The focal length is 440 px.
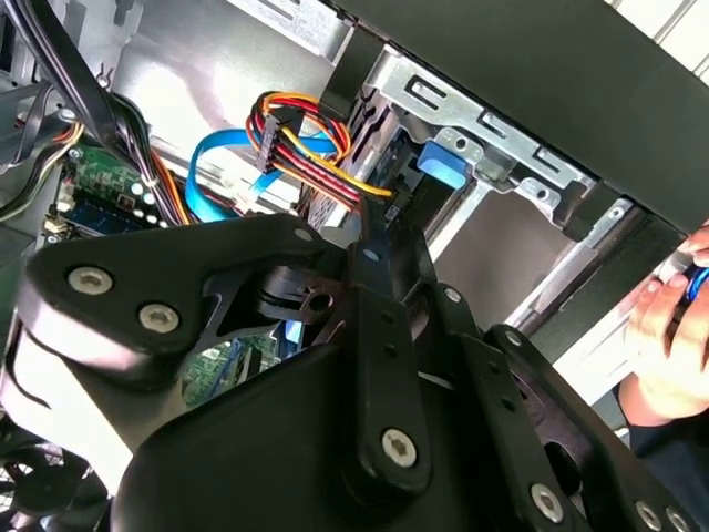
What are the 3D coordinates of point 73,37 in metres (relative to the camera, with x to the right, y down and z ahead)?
(-0.136, -0.109, 0.210)

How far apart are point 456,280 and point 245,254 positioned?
0.193m

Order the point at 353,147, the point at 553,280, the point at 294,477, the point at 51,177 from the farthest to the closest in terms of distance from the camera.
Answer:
the point at 51,177 > the point at 353,147 > the point at 553,280 > the point at 294,477

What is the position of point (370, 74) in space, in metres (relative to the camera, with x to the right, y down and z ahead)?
(0.005, -0.053, 0.124)

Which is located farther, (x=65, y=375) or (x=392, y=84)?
(x=392, y=84)

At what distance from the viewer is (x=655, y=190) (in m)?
0.138

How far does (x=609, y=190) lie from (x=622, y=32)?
4.8 cm

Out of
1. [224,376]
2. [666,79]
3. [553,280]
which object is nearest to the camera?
[666,79]

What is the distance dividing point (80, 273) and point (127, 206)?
253mm

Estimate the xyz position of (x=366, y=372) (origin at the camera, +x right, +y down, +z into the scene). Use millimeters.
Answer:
(2, 19, 77)

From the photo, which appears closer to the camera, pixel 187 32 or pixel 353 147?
pixel 353 147

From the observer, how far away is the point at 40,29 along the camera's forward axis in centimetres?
15.0

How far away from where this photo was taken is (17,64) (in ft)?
0.851

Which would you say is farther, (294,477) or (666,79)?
(666,79)

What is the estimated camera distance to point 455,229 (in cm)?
16.6

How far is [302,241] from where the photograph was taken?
11.1 cm

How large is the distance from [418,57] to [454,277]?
17.4cm

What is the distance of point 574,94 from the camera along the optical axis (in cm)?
12.3

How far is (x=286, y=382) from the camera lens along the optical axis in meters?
0.078

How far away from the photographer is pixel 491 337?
120mm

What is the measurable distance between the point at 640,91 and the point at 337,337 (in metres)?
0.110

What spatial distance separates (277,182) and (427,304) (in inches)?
8.44

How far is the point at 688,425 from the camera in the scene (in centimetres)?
54.1
